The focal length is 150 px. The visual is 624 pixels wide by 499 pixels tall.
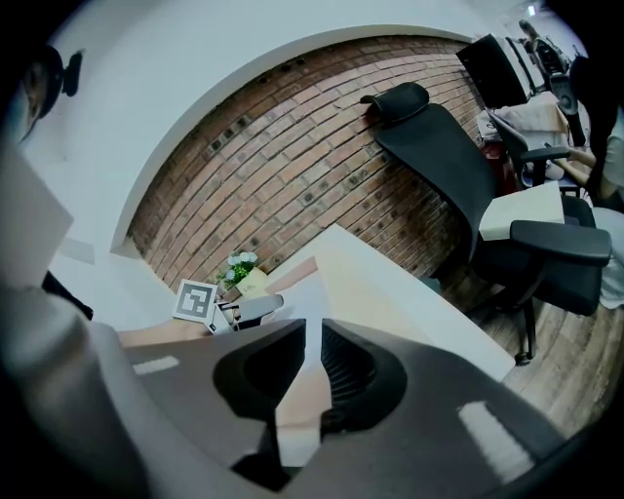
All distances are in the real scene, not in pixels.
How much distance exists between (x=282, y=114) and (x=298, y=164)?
22.0cm

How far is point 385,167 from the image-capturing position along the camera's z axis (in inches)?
22.09

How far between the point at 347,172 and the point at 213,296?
1.971 feet

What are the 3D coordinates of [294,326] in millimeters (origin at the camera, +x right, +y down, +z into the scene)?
(-13, 55, 93)

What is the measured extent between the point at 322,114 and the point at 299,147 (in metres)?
0.17

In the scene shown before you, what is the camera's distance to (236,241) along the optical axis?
0.59 metres

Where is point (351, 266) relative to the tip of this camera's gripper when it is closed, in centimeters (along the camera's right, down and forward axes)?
(6.2, -2.4, 10.1)

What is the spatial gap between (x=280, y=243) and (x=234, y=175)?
0.33 m

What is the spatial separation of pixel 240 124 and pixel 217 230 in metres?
0.45

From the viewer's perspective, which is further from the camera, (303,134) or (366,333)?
(303,134)

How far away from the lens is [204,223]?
1.791 ft

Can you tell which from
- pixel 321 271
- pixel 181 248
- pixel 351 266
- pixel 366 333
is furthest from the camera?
pixel 181 248

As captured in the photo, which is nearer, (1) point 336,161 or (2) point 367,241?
(1) point 336,161

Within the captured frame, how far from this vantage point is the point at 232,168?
1.637 feet

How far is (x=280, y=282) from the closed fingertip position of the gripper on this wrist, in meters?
0.28

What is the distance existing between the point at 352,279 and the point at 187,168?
2.437ft

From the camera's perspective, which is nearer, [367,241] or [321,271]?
[321,271]

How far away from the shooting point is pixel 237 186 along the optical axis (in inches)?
20.60

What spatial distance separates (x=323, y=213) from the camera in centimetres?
59.6

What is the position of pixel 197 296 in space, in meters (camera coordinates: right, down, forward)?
(-0.180, 0.079, 0.188)

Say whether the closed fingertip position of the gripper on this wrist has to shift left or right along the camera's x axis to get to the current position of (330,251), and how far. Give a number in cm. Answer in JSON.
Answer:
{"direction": "right", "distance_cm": 4.0}

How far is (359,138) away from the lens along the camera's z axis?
517 mm

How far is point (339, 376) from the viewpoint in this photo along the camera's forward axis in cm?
7.7

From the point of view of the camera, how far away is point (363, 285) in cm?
16.3

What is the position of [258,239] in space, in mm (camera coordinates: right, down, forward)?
(-229, -29, 596)

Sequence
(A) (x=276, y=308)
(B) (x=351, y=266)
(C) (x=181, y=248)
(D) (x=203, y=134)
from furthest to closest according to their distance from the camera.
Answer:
(C) (x=181, y=248) > (D) (x=203, y=134) > (A) (x=276, y=308) > (B) (x=351, y=266)

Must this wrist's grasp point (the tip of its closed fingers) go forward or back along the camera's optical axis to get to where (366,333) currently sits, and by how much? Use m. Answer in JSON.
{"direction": "back", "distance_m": 0.028}
